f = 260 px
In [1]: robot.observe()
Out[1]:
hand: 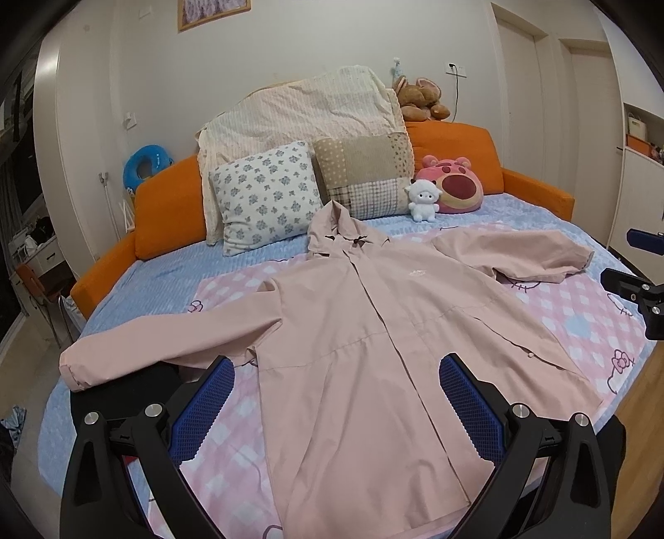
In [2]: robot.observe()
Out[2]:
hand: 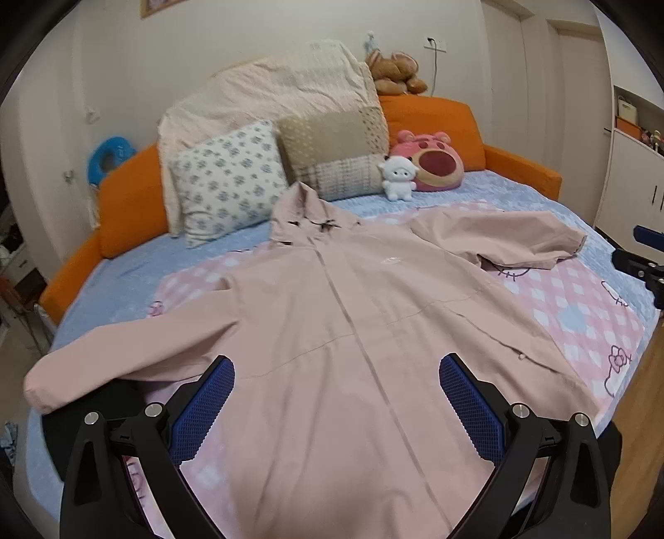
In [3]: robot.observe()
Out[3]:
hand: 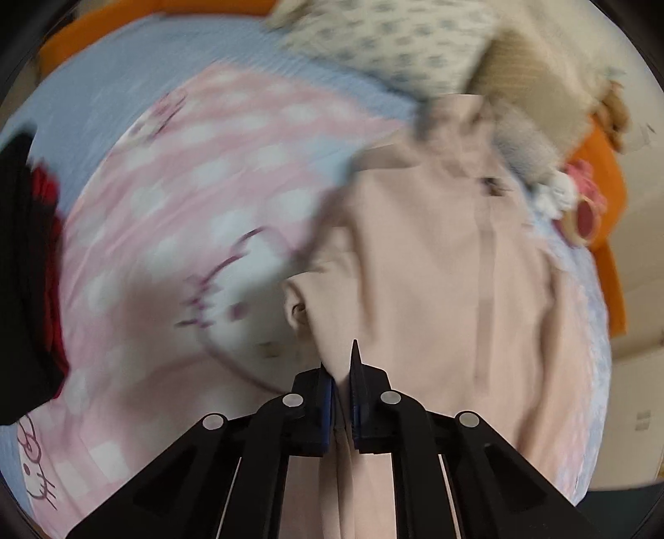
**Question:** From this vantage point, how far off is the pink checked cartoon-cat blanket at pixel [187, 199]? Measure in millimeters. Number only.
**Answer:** 204

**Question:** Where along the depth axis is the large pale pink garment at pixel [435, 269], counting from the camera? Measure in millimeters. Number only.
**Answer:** 202

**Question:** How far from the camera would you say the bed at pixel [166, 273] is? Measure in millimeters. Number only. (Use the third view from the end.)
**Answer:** 826

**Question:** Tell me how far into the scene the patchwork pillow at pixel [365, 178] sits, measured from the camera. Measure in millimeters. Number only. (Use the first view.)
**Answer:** 882

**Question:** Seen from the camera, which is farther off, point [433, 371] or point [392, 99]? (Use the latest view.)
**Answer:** point [392, 99]

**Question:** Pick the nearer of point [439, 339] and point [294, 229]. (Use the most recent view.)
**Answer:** point [439, 339]

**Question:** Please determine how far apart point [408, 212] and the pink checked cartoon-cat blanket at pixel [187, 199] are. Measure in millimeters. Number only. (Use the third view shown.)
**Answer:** 206

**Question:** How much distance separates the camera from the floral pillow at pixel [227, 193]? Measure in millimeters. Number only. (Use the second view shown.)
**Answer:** 733

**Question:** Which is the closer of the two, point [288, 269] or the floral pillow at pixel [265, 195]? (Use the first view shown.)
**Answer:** point [288, 269]

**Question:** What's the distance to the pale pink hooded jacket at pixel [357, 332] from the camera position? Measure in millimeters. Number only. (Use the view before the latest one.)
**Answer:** 409

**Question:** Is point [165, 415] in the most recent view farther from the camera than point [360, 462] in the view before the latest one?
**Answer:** No

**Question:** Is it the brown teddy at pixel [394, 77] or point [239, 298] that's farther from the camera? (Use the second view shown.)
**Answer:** brown teddy at pixel [394, 77]

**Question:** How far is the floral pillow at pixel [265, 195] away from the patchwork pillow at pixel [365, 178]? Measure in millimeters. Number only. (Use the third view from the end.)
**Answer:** 371

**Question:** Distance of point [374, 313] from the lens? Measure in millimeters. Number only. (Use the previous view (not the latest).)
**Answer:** 434

